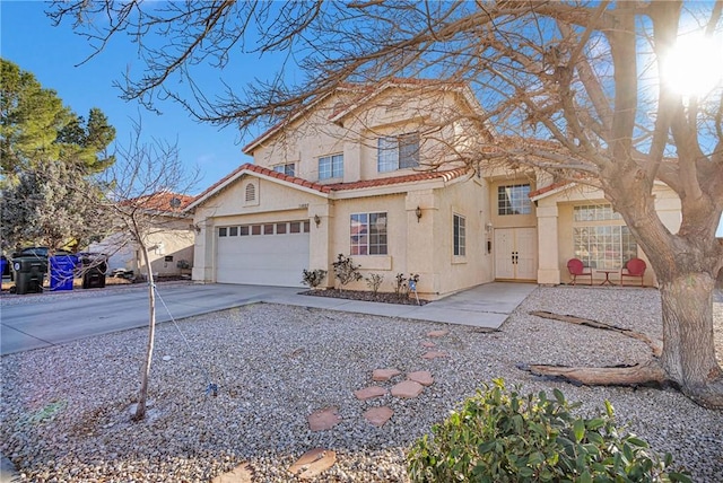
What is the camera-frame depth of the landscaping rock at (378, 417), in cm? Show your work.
Edges: (363, 416), (392, 416)
True span parallel to the image plane ≈ 30.3 cm
Span in pixels = 392 - 363 = 29 px
Focal length ≈ 340 px
Depth = focal length · true span / span in pixels = 340 · 30.3 / 29 = 355.2 cm
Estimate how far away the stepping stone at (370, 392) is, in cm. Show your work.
Edges: (355, 396), (385, 389)
True span parallel to the image plane ≈ 37.1 cm
Span in pixels = √((385 - 355)² + (396 - 389)²) = 31 px
Depth = focal length · true span / span in pixels = 340 · 37.1 / 31 = 406.9 cm
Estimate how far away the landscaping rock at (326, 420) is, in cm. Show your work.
Edges: (308, 422), (340, 416)
True span parallel to the image plane ≈ 33.6 cm
Span in pixels = √((340 - 308)² + (422 - 416)²) = 33 px
Depth = focal length · true span / span in pixels = 340 · 33.6 / 33 = 346.2 cm
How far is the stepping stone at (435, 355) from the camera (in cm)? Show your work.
Edges: (422, 357), (445, 353)
True span parallel to the image plane ≈ 37.2 cm
Span in pixels = √((445 - 422)² + (357 - 353)²) = 23 px
Depth = focal length · true span / span in pixels = 340 · 37.2 / 23 = 549.9 cm
